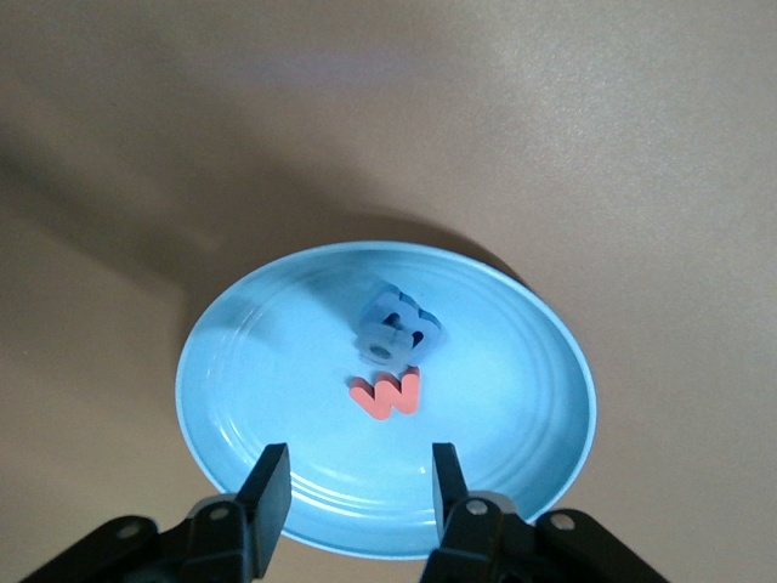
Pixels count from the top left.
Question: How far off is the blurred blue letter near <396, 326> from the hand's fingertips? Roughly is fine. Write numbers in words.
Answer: Three inches

